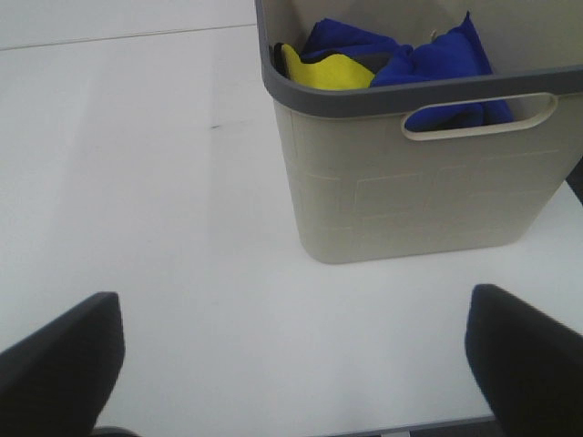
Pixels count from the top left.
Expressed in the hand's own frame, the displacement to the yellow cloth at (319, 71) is four centimetres right, three centimetres up and forty-three centimetres forward.
